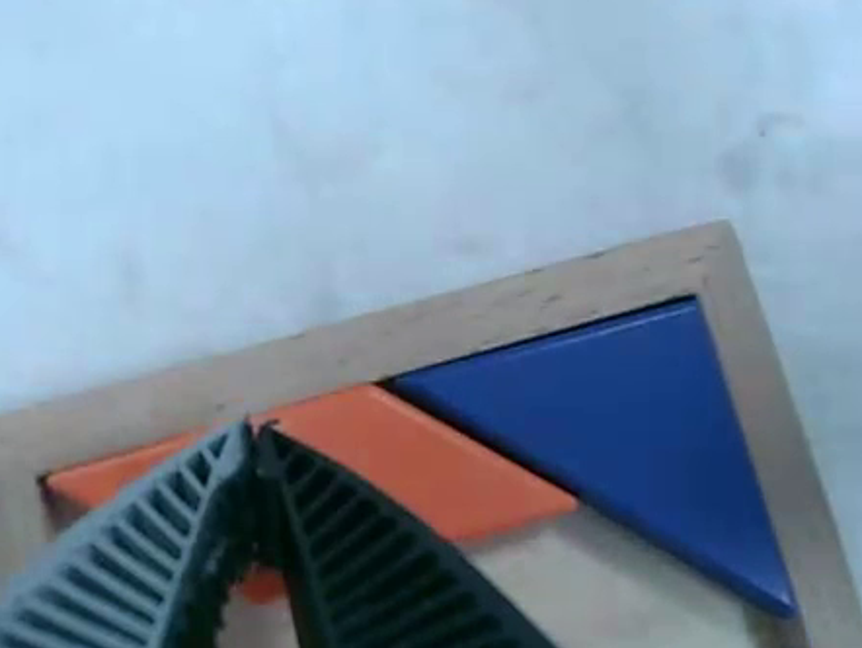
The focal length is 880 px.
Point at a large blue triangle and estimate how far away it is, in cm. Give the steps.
Position in the image: (615, 408)
Edge pixels: (589, 502), (699, 313)
Apparent span = sqrt((699 - 589)^2 + (502 - 313)^2) = 219 px
Real span ≈ 3.2 cm
Depth = focal length * real span / apparent span = 880 * 3.2 / 219 = 12.9 cm
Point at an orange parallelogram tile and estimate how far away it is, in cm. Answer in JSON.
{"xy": [433, 469], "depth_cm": 12.4}
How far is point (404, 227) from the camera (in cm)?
13.9
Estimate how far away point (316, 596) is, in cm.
9.4
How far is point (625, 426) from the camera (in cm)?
12.7
